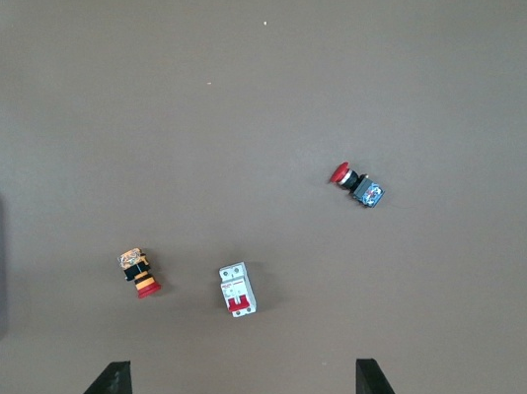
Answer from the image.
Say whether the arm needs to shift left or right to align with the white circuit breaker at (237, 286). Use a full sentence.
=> Compared with the jaws, the white circuit breaker at (237, 286) is off to the left.
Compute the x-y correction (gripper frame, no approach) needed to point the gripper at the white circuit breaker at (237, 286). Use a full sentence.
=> In the gripper's own frame, pointing the fingers straight at the white circuit breaker at (237, 286) calls for a shift of 1.2 inches left and 2.8 inches down.
